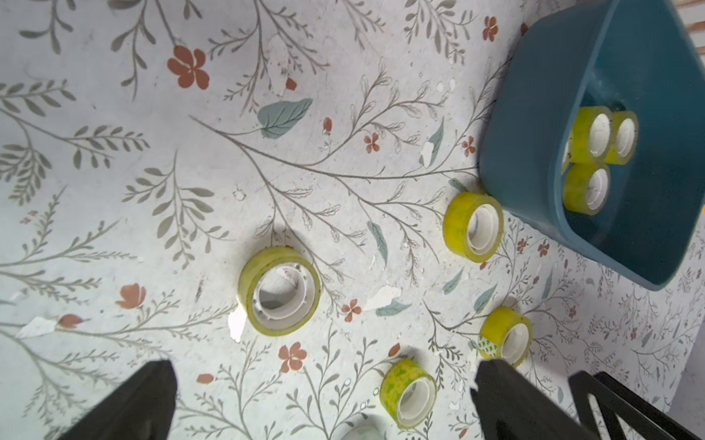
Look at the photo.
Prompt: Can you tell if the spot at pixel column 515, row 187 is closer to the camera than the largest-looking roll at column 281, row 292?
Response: No

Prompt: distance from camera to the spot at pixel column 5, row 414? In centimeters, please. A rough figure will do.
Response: 14 cm

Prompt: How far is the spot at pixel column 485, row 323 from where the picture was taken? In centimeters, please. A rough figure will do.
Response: 32 cm

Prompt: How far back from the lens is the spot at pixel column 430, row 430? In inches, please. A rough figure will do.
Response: 12 in

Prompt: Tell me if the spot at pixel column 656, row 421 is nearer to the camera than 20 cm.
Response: No

